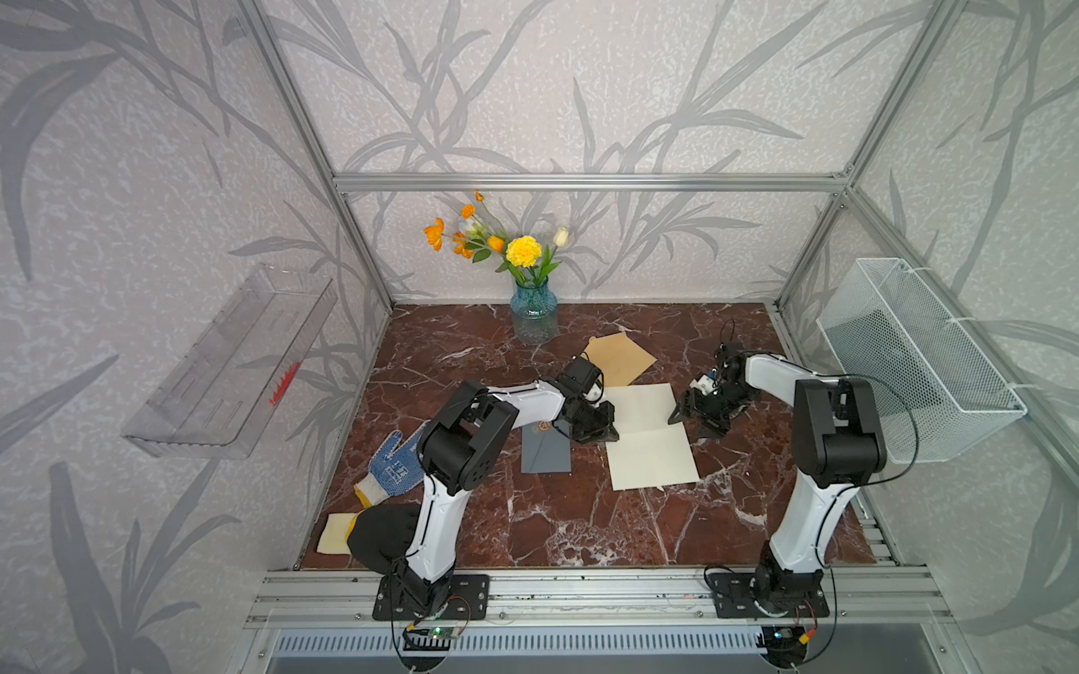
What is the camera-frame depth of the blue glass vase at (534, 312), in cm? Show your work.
Edges: (511, 313), (557, 310)
True span ~ 12.0 cm
Span in the image = sqrt((557 - 511)**2 + (313 - 310)**2) = 46 px
Focal length ~ 410 px
Distance from the camera = focal length * true span / span in the image = 410 * 12.0 / 46 = 107.0 cm
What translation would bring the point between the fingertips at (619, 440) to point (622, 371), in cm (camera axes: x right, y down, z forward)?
2.6, -14.6, 12.9
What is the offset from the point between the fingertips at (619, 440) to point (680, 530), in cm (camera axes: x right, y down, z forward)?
10.9, 15.2, -11.6
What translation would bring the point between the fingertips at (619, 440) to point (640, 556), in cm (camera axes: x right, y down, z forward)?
2.3, 18.9, -14.5
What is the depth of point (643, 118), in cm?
87.8
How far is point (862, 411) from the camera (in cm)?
54.3
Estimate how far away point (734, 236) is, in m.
1.113
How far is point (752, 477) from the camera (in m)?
0.902
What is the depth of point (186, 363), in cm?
61.3
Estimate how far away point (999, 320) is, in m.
0.655
